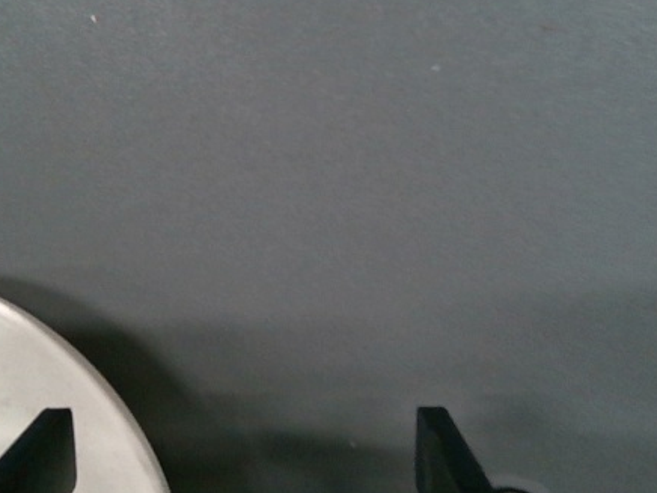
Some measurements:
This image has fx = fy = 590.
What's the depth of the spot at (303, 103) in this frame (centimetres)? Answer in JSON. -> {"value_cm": 17}
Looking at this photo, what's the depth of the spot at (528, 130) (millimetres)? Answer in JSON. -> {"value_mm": 171}
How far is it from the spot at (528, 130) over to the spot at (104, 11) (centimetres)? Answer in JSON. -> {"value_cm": 13}
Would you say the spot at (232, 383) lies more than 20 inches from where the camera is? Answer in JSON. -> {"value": false}
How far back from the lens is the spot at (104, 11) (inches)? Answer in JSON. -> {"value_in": 7}
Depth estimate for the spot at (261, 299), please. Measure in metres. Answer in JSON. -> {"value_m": 0.18}
